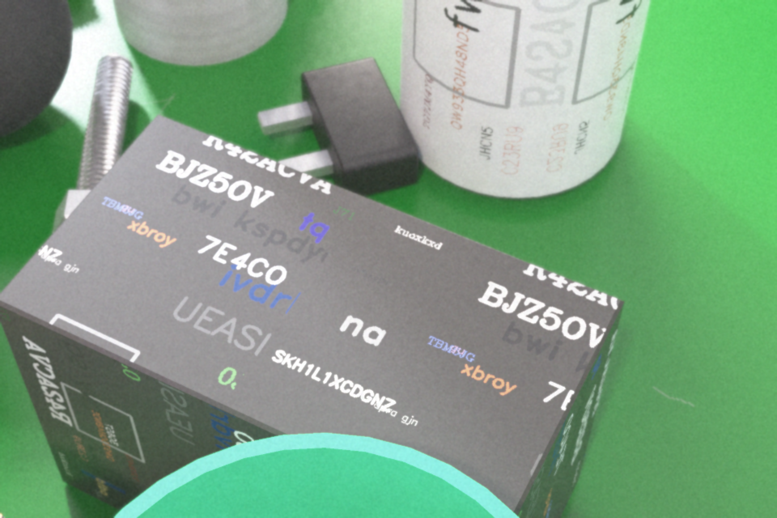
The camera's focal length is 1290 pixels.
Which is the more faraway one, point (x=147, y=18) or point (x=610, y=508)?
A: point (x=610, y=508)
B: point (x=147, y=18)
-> B
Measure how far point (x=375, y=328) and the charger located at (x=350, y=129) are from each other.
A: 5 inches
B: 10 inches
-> A
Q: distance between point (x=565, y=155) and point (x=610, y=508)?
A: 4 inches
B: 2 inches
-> A
